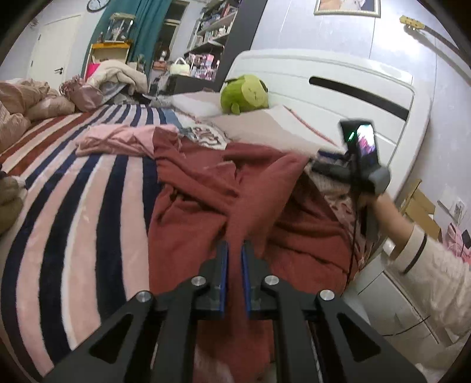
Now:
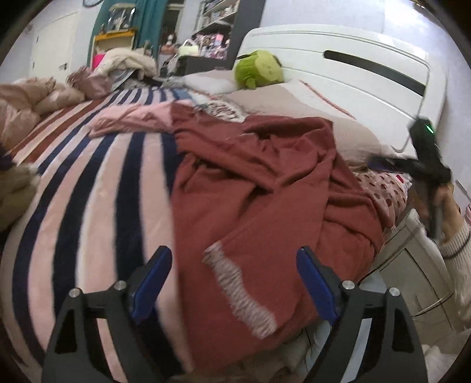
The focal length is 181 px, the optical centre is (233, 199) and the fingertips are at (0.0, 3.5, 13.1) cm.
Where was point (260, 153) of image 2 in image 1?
[236, 185]
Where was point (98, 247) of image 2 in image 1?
[81, 270]
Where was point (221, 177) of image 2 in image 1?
[197, 209]
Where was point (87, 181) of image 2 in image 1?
[72, 202]
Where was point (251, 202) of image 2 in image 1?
[223, 236]
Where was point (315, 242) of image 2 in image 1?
[282, 273]
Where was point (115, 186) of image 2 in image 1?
[98, 211]
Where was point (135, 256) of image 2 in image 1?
[114, 284]
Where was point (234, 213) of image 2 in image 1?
[206, 247]
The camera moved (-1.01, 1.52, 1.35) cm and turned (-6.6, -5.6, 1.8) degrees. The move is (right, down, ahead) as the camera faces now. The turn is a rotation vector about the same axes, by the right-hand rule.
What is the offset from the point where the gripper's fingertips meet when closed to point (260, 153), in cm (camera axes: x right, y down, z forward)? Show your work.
In image 1: (236, 185)
Lens distortion: too large to triangulate
Depth by eye ~ 27.0 cm
Right of the camera ~ 4.1 cm
Down from the camera ~ -7.0 cm
From the fingertips = (right, down, depth) - fingertips = (4.1, -7.0, 27.0) - (0.0, 3.5, 13.1) = (4.1, -10.5, 13.9) cm
Between the fingers? no
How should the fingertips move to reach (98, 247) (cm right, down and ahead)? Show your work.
In image 1: (81, 270)
Lens distortion: too large to triangulate
Depth by eye ~ 13.0 cm
Right of the camera ~ -12.7 cm
Down from the camera ~ 4.6 cm
From the fingertips = (right, down, depth) - fingertips = (-12.7, 4.6, 13.0) - (0.0, 3.5, 13.1) = (-12.7, 1.1, -0.1) cm
Between the fingers? no
